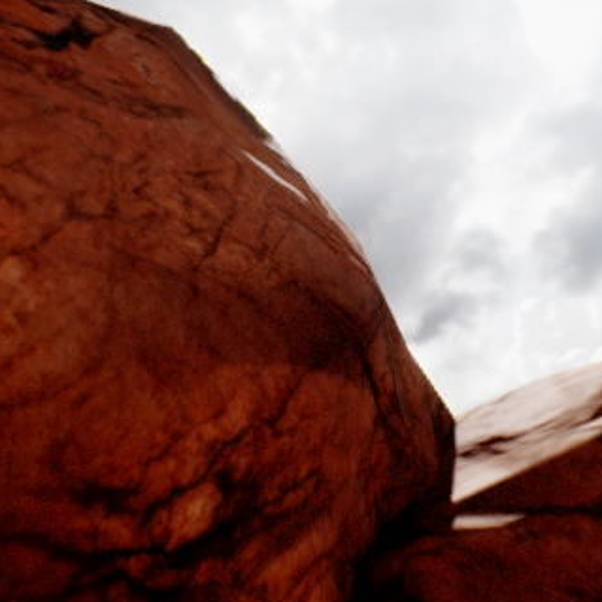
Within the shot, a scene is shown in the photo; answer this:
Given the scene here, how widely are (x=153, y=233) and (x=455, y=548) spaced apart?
18.1 feet

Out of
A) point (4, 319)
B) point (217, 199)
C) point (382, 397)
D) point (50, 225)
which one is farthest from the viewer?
point (382, 397)

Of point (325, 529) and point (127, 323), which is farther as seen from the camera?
point (325, 529)

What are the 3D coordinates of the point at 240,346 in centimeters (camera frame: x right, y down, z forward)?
(-69, 51, 722)

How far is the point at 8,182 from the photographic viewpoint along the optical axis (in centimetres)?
602

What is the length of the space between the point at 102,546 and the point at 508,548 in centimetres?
496

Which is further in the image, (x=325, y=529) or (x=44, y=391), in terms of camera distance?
(x=325, y=529)

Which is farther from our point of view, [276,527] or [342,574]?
[342,574]

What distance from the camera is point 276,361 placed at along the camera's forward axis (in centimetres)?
748

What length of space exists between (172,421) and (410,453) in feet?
15.4

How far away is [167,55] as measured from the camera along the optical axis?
10.6 m

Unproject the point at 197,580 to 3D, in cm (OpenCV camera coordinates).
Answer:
(-101, 277, 639)

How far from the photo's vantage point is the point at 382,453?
9157 mm

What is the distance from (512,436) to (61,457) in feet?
25.4

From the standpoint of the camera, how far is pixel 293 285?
8.40 m

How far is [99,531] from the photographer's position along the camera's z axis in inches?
240

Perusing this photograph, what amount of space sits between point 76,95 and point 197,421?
443 cm

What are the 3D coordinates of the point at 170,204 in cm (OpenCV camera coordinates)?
(-166, -127, 788)

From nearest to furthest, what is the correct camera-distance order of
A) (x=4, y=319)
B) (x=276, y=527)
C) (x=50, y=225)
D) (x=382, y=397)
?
1. (x=4, y=319)
2. (x=50, y=225)
3. (x=276, y=527)
4. (x=382, y=397)

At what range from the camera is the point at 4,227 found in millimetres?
5849

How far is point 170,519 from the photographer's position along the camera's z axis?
6.20 meters

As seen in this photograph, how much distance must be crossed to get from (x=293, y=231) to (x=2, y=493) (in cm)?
496

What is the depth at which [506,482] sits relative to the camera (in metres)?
9.04
